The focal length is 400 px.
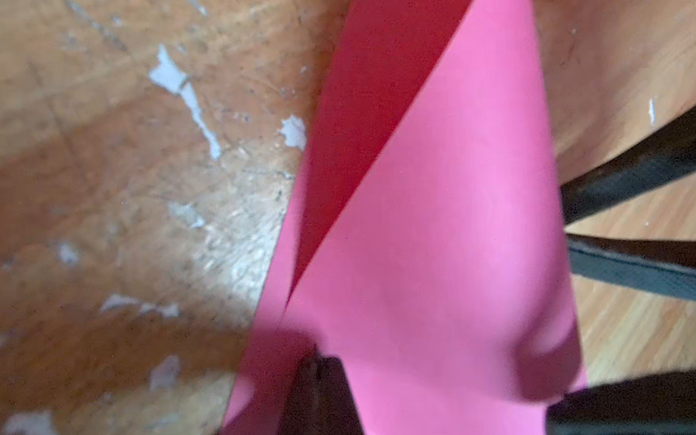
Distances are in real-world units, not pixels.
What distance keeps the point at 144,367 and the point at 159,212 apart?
0.095ft

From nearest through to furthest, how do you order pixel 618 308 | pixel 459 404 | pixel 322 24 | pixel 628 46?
pixel 322 24 → pixel 459 404 → pixel 628 46 → pixel 618 308

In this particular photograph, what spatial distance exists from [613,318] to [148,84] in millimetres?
219

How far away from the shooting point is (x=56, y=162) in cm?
6.3

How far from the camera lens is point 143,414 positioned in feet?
0.272

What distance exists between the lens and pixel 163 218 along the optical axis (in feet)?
0.249

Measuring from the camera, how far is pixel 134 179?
0.234 ft

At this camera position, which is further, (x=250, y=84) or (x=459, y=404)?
(x=459, y=404)

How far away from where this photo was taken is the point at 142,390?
0.082 metres

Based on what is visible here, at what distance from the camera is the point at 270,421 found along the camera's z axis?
10.1 centimetres

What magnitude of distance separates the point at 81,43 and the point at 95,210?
0.027 metres

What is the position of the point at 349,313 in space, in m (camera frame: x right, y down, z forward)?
(0.000, 0.021, 0.103)

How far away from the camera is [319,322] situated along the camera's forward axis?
4.02 inches

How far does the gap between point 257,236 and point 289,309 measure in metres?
0.019

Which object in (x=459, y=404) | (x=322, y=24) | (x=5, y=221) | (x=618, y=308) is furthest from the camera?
(x=618, y=308)

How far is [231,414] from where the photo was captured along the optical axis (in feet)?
0.310

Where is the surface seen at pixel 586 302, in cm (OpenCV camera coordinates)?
(9.9, 3.1, 18.6)

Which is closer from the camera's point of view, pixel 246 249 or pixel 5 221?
pixel 5 221

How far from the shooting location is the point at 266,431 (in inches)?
3.98

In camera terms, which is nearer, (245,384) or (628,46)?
(245,384)

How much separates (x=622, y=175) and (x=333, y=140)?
0.316ft

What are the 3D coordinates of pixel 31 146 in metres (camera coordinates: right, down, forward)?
(-0.052, -0.011, 0.061)

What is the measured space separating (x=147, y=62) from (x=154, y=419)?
0.217 ft
